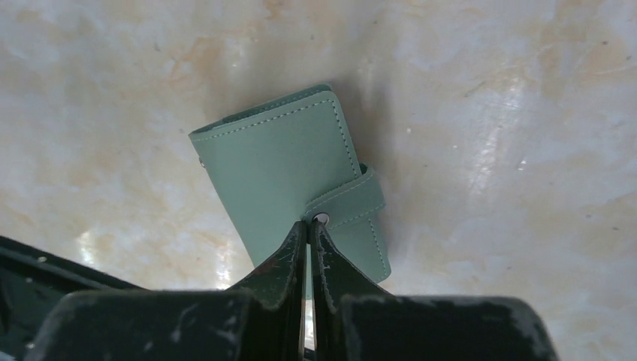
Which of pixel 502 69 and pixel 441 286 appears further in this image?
pixel 441 286

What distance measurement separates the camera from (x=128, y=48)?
0.586 feet

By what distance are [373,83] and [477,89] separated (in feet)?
0.149

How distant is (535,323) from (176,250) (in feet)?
0.756

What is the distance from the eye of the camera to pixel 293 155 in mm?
143

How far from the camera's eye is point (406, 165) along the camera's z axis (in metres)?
0.162

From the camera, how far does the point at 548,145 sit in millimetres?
143

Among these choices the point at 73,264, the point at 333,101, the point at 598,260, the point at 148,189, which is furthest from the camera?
the point at 73,264

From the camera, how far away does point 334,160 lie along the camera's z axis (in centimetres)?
14.4

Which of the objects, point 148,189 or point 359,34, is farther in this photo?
point 148,189

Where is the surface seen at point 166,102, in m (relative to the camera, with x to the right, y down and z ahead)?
(-0.087, -0.046, 0.185)

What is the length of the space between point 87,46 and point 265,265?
0.596 ft

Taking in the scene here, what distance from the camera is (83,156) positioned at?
21.6 centimetres

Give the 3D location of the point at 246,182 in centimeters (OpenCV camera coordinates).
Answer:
(-3.5, 0.0, 15.4)

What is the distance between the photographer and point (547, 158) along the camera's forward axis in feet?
0.474

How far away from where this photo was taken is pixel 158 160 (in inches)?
7.91

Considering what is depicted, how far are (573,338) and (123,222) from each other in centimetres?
28.7
